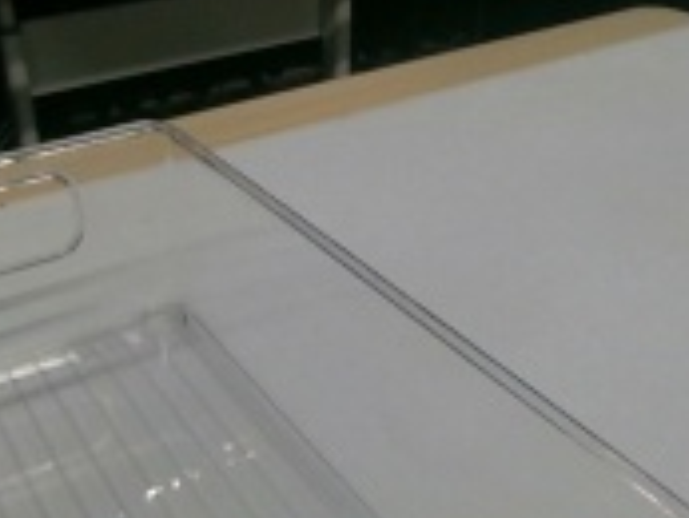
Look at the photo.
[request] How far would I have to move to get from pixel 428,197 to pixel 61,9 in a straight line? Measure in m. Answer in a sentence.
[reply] The segment joining pixel 428,197 and pixel 61,9 has a length of 1.53 metres.
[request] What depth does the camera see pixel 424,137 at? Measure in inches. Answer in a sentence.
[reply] The range from the camera to pixel 424,137 is 19 inches.
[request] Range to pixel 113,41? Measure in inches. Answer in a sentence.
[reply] The depth of pixel 113,41 is 70 inches.
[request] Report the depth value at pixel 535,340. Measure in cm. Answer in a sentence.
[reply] From the viewpoint of this photo, pixel 535,340 is 33 centimetres away.
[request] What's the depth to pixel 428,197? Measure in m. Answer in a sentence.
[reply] Relative to the camera, pixel 428,197 sits at a depth of 0.43 metres.
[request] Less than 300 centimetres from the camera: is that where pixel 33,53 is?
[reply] Yes.
